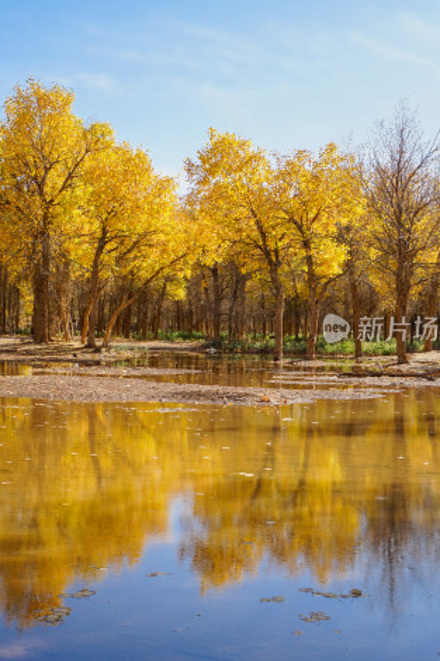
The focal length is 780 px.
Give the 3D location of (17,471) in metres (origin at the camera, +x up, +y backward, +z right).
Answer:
(-1.77, -9.65, -2.54)

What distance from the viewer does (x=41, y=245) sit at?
121 feet

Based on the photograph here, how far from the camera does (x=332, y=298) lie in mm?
65045

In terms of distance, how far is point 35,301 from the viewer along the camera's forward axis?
139ft

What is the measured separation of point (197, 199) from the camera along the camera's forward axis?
135 ft

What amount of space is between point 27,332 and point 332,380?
4504 cm

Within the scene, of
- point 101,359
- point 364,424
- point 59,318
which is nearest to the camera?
point 364,424

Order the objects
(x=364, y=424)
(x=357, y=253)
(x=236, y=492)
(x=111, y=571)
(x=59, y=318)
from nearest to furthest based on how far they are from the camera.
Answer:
(x=111, y=571) < (x=236, y=492) < (x=364, y=424) < (x=357, y=253) < (x=59, y=318)

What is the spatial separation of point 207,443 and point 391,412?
22.3ft

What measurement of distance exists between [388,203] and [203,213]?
878 centimetres

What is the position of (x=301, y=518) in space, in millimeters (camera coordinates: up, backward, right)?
(-1858, -7799, 801)

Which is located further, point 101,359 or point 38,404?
point 101,359

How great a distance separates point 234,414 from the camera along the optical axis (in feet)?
54.2

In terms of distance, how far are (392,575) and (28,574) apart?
2.82m

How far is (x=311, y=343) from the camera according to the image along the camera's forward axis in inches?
1676

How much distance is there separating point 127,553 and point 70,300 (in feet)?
192

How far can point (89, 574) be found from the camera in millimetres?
5989

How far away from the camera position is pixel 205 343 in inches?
2127

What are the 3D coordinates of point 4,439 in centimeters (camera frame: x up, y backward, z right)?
(-173, -1220, -342)

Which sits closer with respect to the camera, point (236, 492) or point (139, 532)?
point (139, 532)

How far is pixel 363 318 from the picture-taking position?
61.1 m

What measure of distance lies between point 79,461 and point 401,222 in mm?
24798
